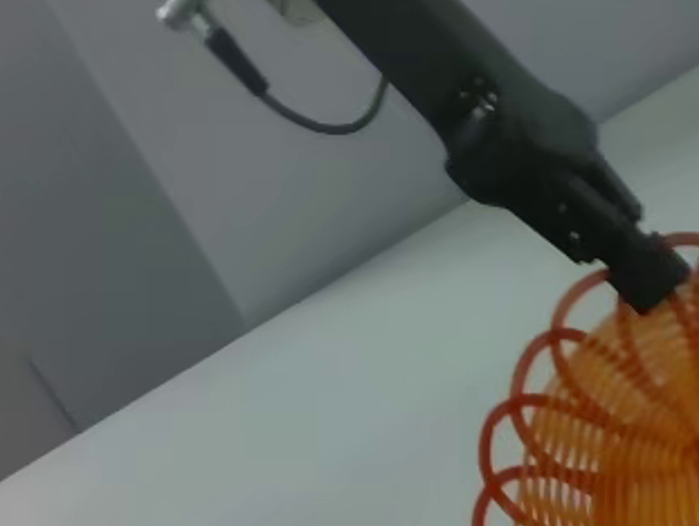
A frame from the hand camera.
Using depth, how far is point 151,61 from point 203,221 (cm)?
10.8 cm
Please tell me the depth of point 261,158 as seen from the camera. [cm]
91.5 cm
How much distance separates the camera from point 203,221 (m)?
0.916 m
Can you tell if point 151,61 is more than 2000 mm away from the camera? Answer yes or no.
no
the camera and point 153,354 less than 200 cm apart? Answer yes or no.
yes
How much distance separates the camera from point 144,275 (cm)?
124.0 cm
